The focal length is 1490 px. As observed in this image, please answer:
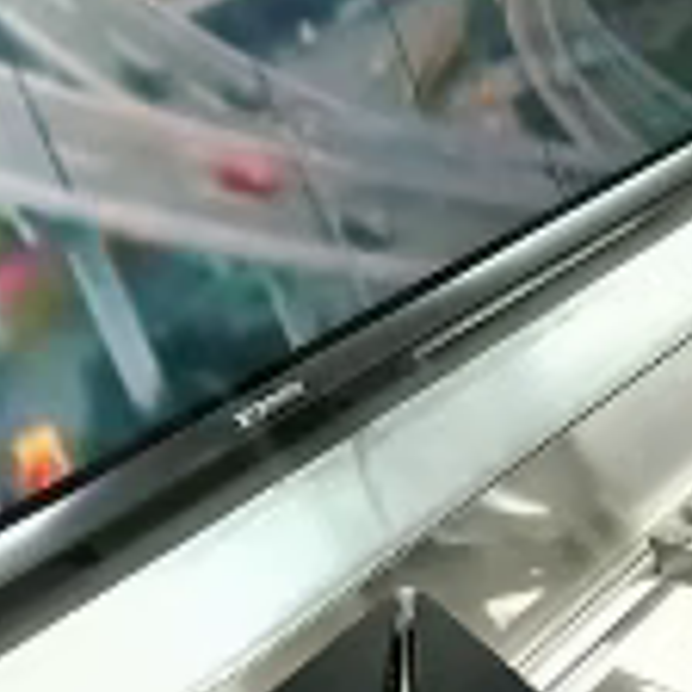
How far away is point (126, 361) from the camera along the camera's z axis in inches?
16.63

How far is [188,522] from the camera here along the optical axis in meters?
0.418

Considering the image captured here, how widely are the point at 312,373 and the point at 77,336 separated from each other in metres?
0.084

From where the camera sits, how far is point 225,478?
437 mm

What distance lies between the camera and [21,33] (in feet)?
1.339

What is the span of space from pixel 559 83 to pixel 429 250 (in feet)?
0.323

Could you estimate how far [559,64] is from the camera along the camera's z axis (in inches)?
22.07

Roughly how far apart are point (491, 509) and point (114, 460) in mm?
136

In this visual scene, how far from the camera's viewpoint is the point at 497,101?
0.535 metres

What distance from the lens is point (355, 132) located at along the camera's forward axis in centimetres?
49.0

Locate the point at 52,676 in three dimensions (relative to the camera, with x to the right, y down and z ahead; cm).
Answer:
(-7.5, 8.4, 37.6)

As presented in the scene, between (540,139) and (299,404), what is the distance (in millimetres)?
157

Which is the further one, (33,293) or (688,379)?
(688,379)

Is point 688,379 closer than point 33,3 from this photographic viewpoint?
No

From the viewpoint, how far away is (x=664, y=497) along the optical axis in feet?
1.816

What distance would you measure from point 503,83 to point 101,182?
0.584ft

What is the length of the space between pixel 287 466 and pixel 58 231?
9.5 centimetres

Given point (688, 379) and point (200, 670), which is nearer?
point (200, 670)

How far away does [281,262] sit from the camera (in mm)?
463

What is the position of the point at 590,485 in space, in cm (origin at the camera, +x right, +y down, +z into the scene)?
(8.7, 5.0, 52.8)

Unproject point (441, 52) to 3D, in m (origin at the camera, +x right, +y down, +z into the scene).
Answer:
(0.033, -0.101, 0.518)
